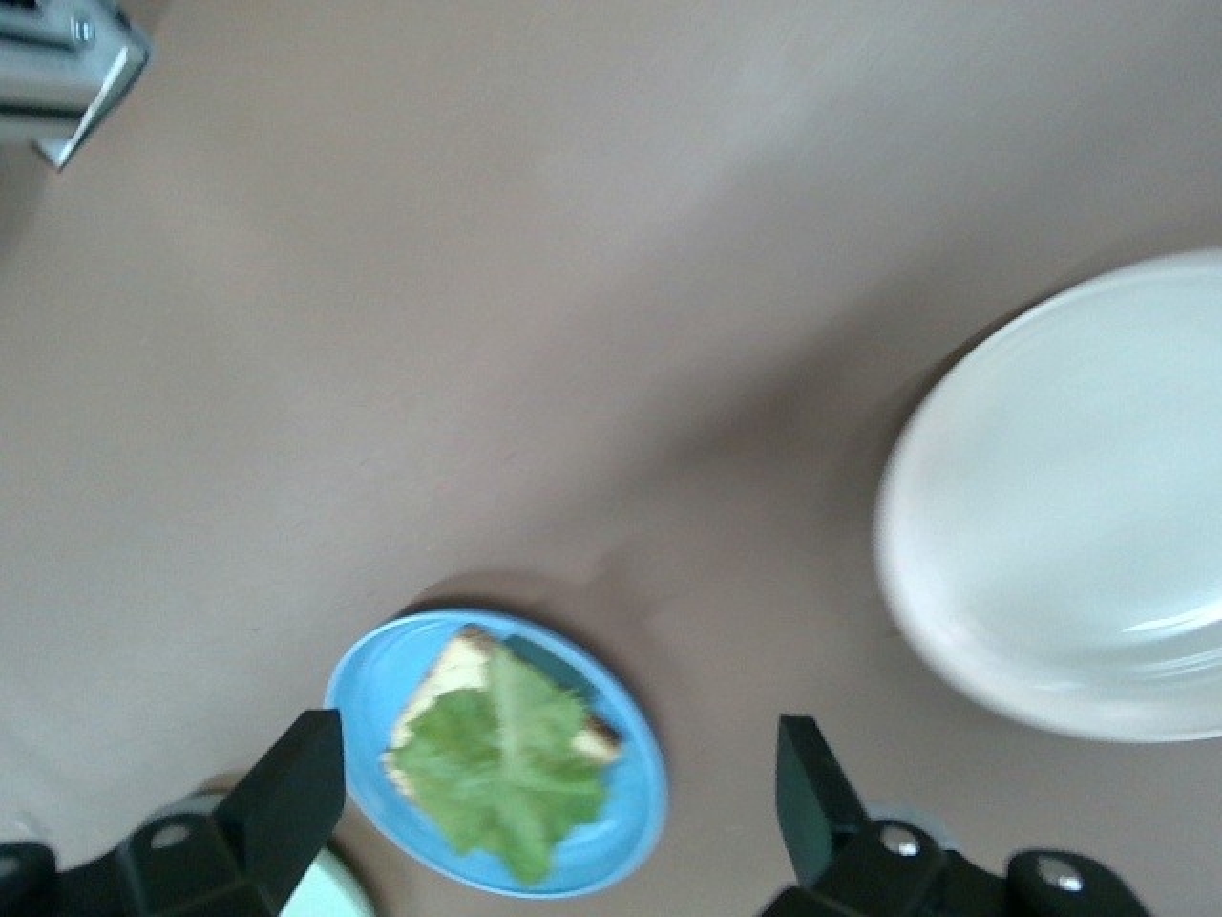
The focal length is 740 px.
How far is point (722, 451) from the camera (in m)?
0.335
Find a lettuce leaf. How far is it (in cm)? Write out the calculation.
Location: (489, 763)
Edge pixels: (435, 703), (575, 824)
Apparent size = sqrt((575 - 435)**2 + (824 - 703)**2) = 185 px
Actual size ~ 10.3 cm
Depth = focal length * actual size / apparent size = 740 * 10.3 / 185 = 41.2 cm
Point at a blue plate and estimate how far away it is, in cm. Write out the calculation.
Location: (379, 673)
Edge pixels: (334, 671), (659, 834)
Apparent size = sqrt((659 - 334)**2 + (834 - 671)**2) = 364 px
Actual size ~ 20.3 cm
Depth = focal length * actual size / apparent size = 740 * 20.3 / 364 = 41.3 cm
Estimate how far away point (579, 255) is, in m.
0.320
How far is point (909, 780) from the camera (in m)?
0.373
